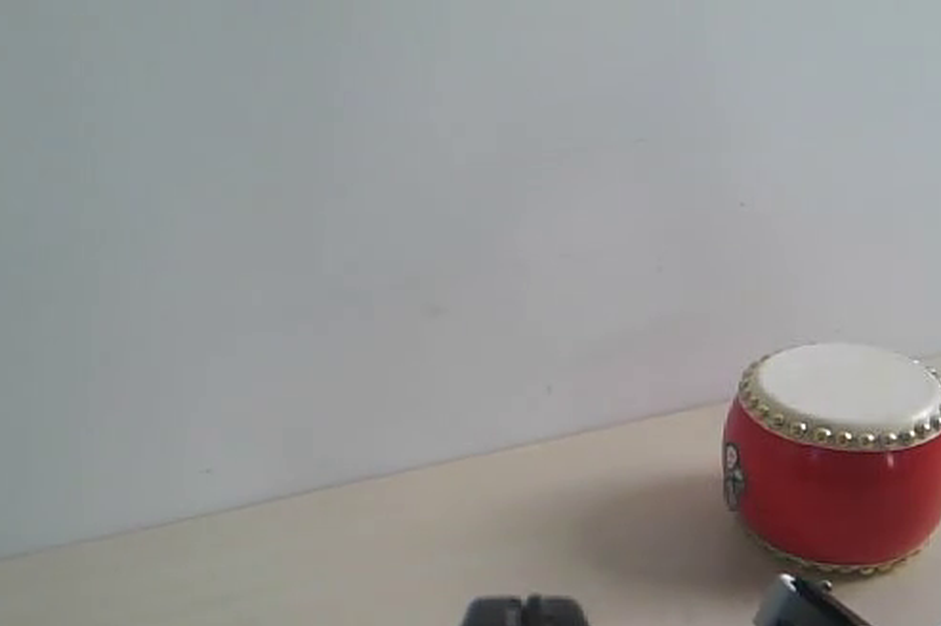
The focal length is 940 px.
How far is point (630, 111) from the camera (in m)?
0.626
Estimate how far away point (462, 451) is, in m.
0.723
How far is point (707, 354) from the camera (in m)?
0.747
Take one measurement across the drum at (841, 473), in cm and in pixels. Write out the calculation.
Real size ~ 14.5 cm
Endpoints: (841, 344), (841, 571)
Size in the image = 571 - 344 = 227 px
